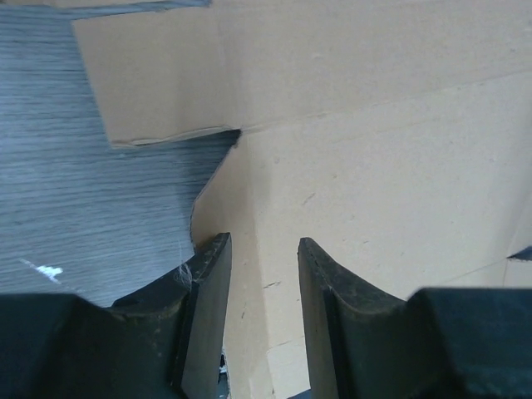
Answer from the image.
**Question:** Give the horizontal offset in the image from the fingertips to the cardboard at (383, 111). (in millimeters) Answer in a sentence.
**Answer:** Measured sideways from the fingers, the position of the cardboard at (383, 111) is 72 mm right.

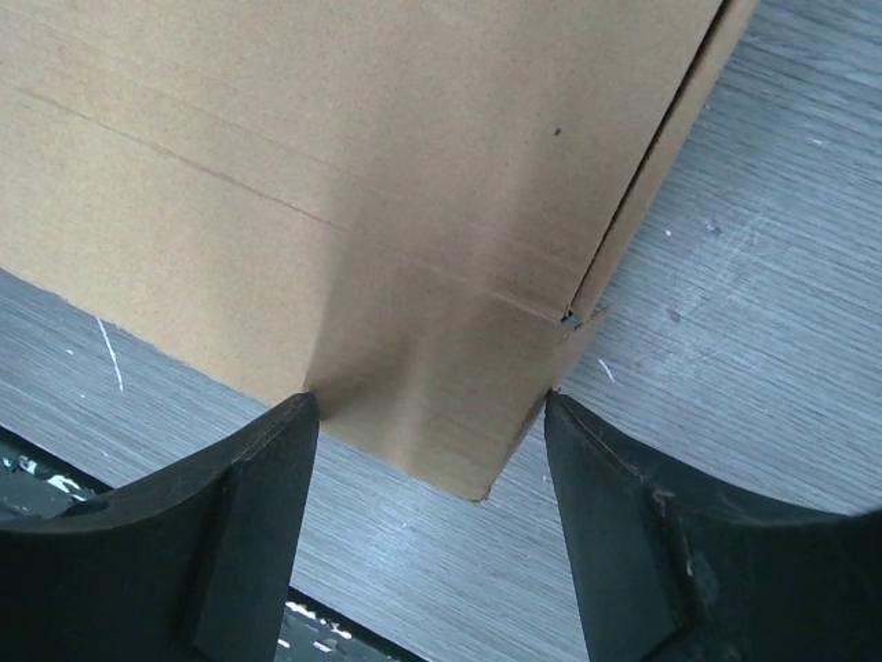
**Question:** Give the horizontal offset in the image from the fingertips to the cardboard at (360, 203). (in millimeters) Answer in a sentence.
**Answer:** Measured sideways from the fingers, the position of the cardboard at (360, 203) is 15 mm left.

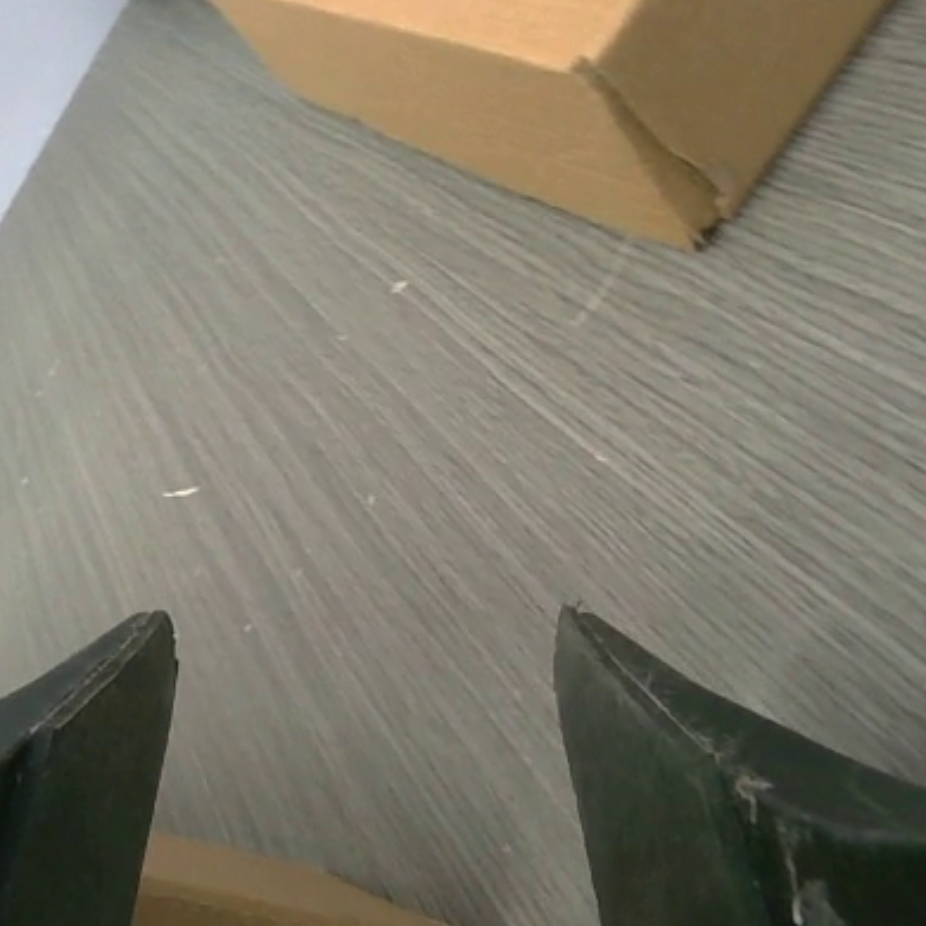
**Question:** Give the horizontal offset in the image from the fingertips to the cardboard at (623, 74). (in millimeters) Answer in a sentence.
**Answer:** Measured sideways from the fingers, the position of the cardboard at (623, 74) is 53 mm right.

